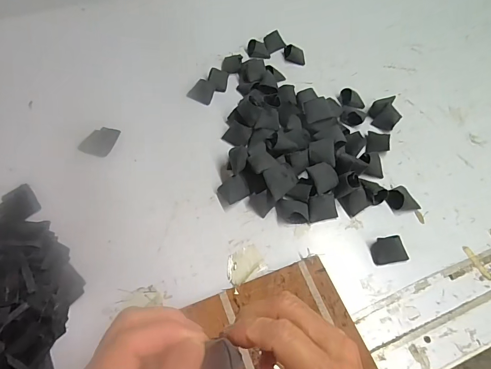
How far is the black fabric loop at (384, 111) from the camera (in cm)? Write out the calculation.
Opposite edges: (379, 99), (389, 131)
Real size ≈ 5.6 cm
Apparent size = √((389 - 379)² + (131 - 99)²) = 34 px
Focal length ≈ 350 px
Depth = focal length × real size / apparent size = 350 × 5.6 / 34 = 57.6 cm
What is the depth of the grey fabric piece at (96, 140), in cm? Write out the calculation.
Opposite edges: (77, 149), (120, 131)
Real size ≈ 7.4 cm
Apparent size = √((120 - 77)² + (149 - 131)²) = 47 px
Depth = focal length × real size / apparent size = 350 × 7.4 / 47 = 55.1 cm
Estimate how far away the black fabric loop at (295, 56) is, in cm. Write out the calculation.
Opposite edges: (283, 54), (304, 54)
Real size ≈ 4.0 cm
Apparent size = 304 - 283 = 21 px
Depth = focal length × real size / apparent size = 350 × 4.0 / 21 = 66.7 cm
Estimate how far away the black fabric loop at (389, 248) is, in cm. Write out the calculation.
Opposite edges: (370, 254), (405, 248)
Real size ≈ 4.7 cm
Apparent size = √((405 - 370)² + (254 - 248)²) = 36 px
Depth = focal length × real size / apparent size = 350 × 4.7 / 36 = 45.7 cm
